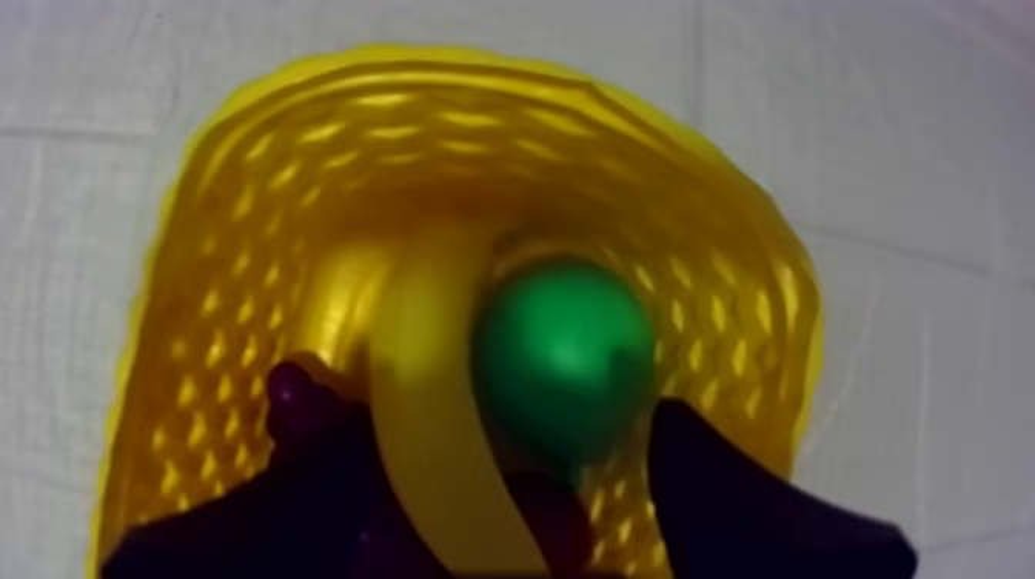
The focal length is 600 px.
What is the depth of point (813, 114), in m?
0.28
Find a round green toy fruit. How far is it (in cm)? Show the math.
Location: (562, 362)
Opposite edges: (508, 435), (618, 277)
Apparent size = √((618 - 508)² + (435 - 277)²) = 193 px
Actual size ≈ 6.2 cm
Distance = focal length × actual size / apparent size = 600 × 6.2 / 193 = 19.3 cm
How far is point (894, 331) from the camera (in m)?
0.28
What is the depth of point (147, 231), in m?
0.22
